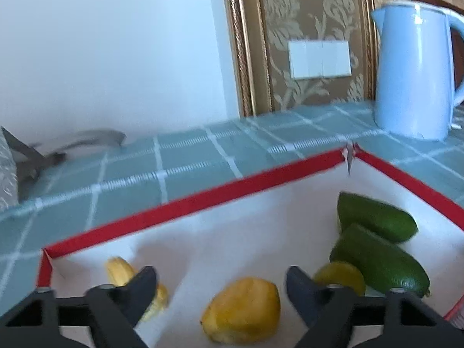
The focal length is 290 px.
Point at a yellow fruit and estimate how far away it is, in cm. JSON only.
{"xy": [243, 313], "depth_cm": 14.9}
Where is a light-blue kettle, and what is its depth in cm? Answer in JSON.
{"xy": [417, 95], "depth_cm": 36.8}
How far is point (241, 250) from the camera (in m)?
0.224
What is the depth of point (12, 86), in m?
0.511
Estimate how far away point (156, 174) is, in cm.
36.9
